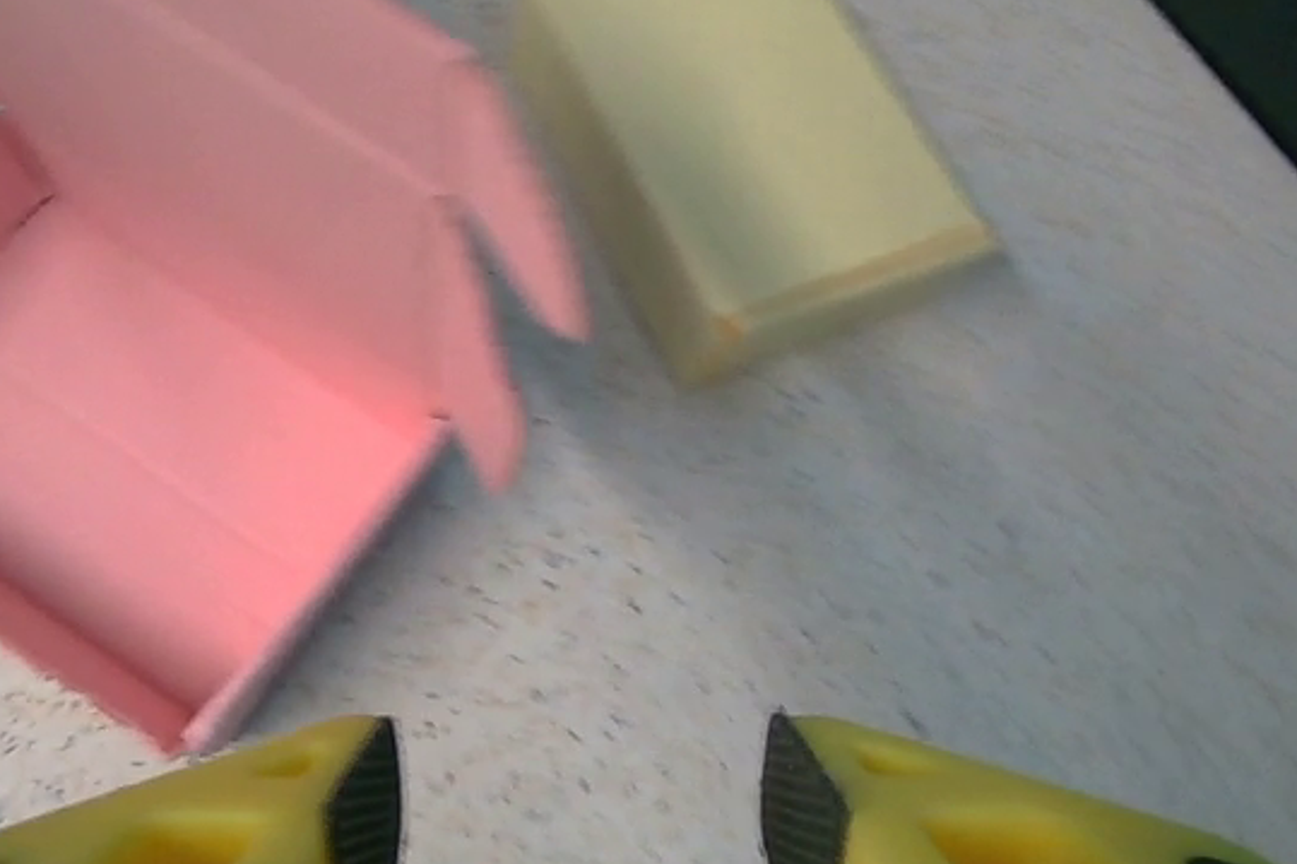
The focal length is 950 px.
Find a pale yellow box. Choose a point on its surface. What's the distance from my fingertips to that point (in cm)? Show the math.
Where the fingertips would meet: pixel (583, 764), depth ≈ 9.3 cm
Pale yellow box: pixel (766, 193), depth ≈ 29.6 cm
Ahead = object depth - fingertip depth = 29.6 - 9.3 = 20.3 cm
Right of the fingertips ≈ 6.1 cm
Down from the fingertips ≈ -10.4 cm
Straight-line distance = sqrt(ahead^2 + right^2 + down^2) = sqrt(20.3^2 + 6.1^2 + (-10.4)^2) = 23.6 cm
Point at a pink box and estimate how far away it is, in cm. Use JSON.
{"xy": [150, 345], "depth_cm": 28.7}
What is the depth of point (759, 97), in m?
0.310
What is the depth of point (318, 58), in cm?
14.6
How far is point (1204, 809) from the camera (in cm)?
28.5
